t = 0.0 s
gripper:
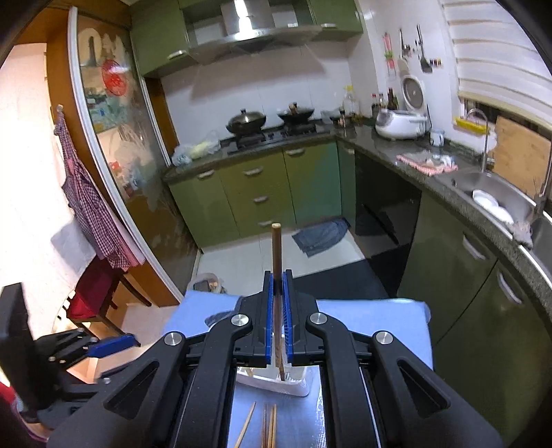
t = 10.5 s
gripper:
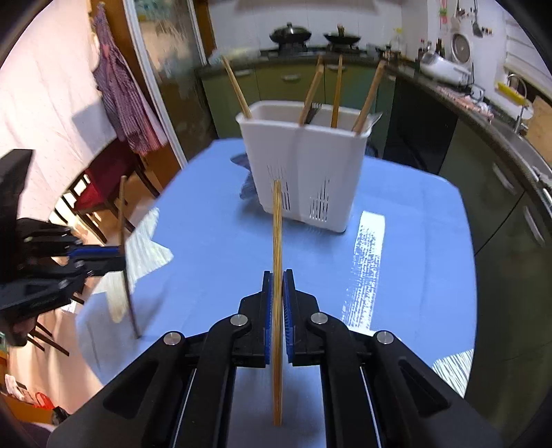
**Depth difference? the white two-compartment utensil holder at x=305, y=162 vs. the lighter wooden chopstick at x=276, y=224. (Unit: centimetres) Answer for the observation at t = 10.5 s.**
7.2 centimeters.

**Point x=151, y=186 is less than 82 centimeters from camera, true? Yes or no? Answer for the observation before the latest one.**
No.

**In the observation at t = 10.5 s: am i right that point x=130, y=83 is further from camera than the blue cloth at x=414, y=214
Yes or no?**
Yes.

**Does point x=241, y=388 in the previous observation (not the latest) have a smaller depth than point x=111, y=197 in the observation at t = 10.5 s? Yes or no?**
Yes.

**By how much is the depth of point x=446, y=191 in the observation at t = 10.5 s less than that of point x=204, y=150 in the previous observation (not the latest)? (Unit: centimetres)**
125.1 centimeters.

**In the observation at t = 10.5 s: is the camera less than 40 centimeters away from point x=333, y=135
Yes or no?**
Yes.

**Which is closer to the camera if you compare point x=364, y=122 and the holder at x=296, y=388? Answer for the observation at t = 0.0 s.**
The holder at x=296, y=388.

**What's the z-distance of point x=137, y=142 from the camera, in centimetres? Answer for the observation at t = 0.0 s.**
112.6 centimeters.

